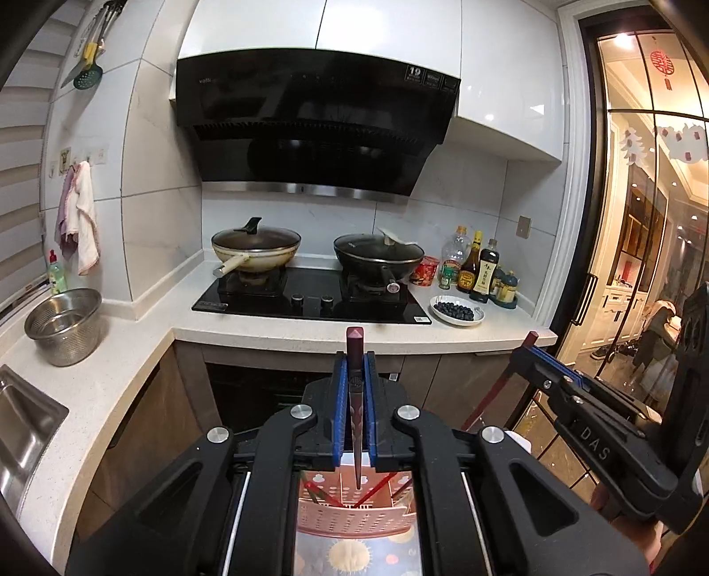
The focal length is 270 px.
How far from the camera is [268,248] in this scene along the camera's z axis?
0.81 m

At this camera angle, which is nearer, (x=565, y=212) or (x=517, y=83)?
(x=517, y=83)

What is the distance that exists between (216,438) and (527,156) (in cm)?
132.0

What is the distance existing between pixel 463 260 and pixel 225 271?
98.8cm

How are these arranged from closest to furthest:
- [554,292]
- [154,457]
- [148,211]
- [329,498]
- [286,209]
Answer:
1. [329,498]
2. [154,457]
3. [148,211]
4. [554,292]
5. [286,209]

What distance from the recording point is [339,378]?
100 mm

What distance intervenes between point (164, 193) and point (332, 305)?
0.70m

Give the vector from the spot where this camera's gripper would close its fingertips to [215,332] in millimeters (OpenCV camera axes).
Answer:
(-369, 83, 518)

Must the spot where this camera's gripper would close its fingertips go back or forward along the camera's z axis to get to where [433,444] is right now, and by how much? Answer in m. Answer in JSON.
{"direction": "back", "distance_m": 0.067}

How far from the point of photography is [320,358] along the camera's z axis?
72.4cm

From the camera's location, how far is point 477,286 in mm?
1057

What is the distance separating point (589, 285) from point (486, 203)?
2.157 feet

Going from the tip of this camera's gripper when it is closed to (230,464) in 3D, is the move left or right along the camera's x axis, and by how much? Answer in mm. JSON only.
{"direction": "left", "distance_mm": 33}

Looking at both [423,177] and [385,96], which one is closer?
[385,96]

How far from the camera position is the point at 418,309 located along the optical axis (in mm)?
910

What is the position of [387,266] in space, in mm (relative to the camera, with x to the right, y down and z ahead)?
(98, -65, 833)

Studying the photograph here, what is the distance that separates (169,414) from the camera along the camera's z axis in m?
0.58

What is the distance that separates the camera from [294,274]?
42.55 inches

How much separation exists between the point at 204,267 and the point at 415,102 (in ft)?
3.38

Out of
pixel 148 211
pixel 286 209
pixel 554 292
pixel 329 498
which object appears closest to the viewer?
pixel 329 498

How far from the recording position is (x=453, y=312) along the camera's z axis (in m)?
0.89

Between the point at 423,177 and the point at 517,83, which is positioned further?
the point at 423,177

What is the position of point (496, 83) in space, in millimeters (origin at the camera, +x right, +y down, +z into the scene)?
(482, -695, 640)

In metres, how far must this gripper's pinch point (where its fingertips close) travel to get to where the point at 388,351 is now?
0.63

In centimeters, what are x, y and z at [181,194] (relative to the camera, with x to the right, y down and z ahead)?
(-65.5, -35.2, 83.5)

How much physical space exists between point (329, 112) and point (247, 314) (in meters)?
0.65

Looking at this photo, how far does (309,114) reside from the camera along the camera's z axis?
691mm
